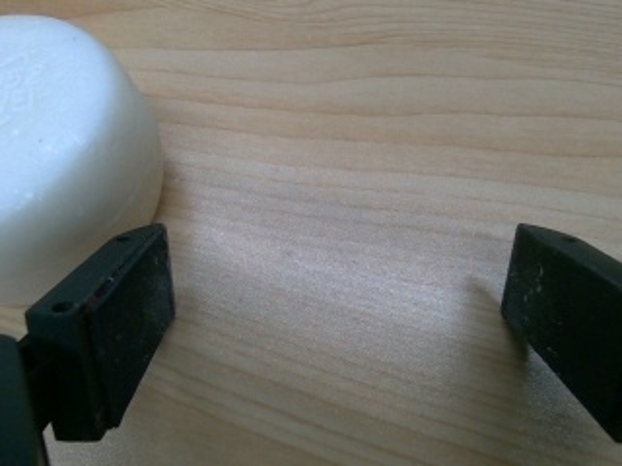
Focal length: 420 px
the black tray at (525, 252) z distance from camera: Not in view.
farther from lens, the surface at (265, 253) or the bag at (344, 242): Bag not visible.
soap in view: Yes.
